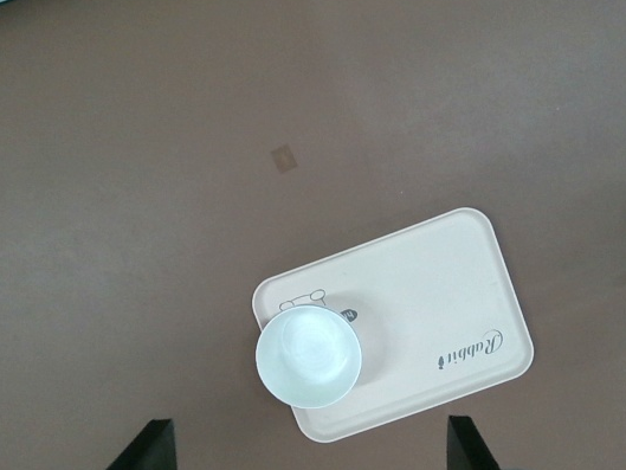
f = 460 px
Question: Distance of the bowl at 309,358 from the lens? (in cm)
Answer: 55.0

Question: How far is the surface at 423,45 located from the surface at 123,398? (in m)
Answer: 0.573

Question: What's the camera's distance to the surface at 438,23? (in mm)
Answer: 537

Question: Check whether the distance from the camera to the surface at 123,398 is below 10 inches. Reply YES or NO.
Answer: NO

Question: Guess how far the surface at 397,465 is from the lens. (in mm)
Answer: 562

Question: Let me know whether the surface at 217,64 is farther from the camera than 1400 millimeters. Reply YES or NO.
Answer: NO

